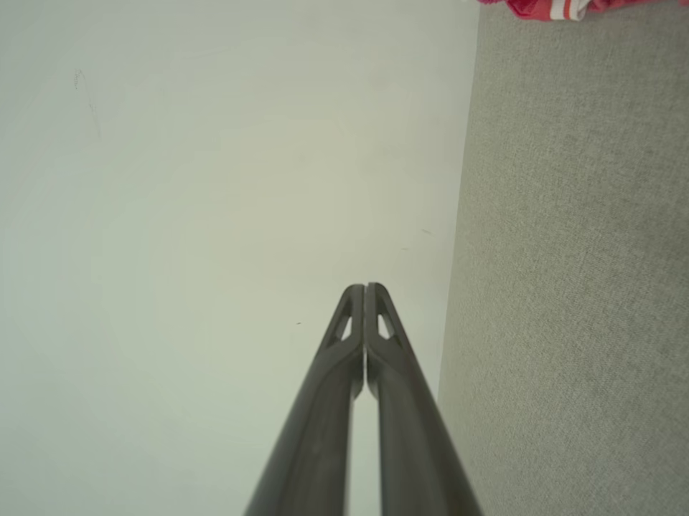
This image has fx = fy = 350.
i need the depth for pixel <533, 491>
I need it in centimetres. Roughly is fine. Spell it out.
Twenty-three centimetres.
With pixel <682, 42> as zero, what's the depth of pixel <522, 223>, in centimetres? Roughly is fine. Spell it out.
Thirteen centimetres.
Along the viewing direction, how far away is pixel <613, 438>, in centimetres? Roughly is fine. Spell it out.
Sixteen centimetres.
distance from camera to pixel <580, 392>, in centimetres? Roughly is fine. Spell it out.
Eighteen centimetres.
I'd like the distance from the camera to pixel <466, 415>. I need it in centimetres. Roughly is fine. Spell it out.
Thirty-eight centimetres.
